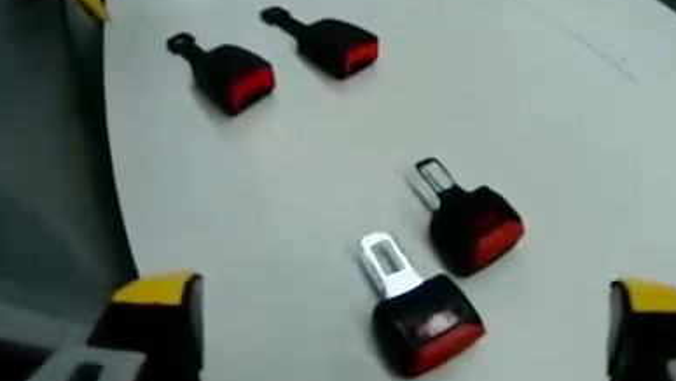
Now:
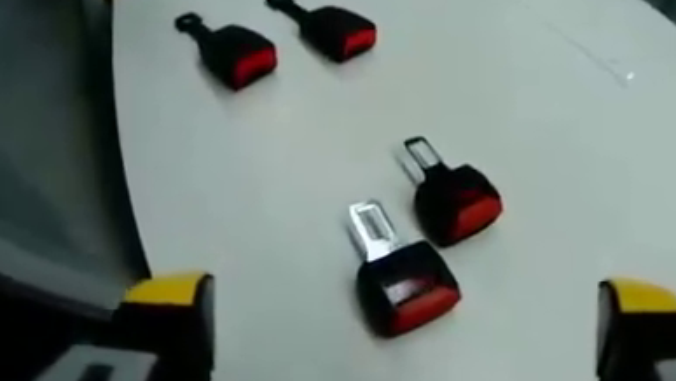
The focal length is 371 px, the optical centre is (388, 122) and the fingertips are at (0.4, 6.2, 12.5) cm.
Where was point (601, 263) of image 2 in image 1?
[617, 270]
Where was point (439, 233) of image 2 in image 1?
[458, 263]
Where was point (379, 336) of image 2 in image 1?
[400, 376]
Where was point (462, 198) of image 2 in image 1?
[481, 224]
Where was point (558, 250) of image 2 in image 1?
[580, 268]
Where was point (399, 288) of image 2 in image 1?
[418, 326]
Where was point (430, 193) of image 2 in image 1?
[446, 219]
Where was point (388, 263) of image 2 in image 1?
[406, 300]
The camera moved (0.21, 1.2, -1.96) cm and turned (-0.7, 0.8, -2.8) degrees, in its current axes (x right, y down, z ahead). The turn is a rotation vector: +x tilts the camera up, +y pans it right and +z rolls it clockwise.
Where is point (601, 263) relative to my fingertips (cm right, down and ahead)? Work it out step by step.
In image 1: (617, 270)
Lens distortion: too large to triangulate
Depth by eye ≈ 24.4 cm
Right of the camera ≈ 17.0 cm
Down from the camera ≈ 11.2 cm
From the fingertips = (right, down, depth) − fingertips = (17.0, 11.2, 24.4) − (0.4, 6.2, 12.5) = (16.6, 5.0, 11.9) cm
Would the fingertips close on that exact spot? no
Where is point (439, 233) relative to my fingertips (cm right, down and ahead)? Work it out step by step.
In image 1: (458, 263)
Lens distortion: too large to triangulate
Depth by eye ≈ 23.3 cm
Right of the camera ≈ 3.3 cm
Down from the camera ≈ 7.2 cm
From the fingertips = (right, down, depth) − fingertips = (3.3, 7.2, 23.3) − (0.4, 6.2, 12.5) = (2.9, 1.0, 10.8) cm
Would the fingertips close on that exact spot? no
